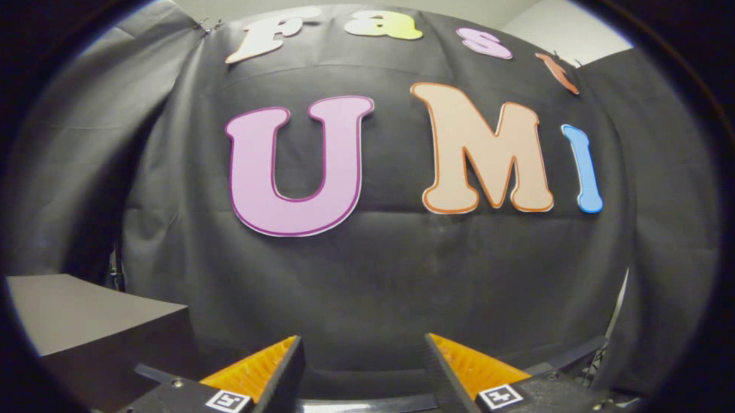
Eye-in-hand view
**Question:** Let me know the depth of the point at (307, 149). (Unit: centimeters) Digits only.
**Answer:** 44.4

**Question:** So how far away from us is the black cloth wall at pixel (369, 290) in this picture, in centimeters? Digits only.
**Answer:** 41.2

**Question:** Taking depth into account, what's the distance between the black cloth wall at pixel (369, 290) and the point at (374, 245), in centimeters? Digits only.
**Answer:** 9.4

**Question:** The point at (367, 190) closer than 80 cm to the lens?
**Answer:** yes

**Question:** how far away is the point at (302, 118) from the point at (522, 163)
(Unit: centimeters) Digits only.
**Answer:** 45.5

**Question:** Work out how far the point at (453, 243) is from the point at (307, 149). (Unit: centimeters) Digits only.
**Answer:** 33.2

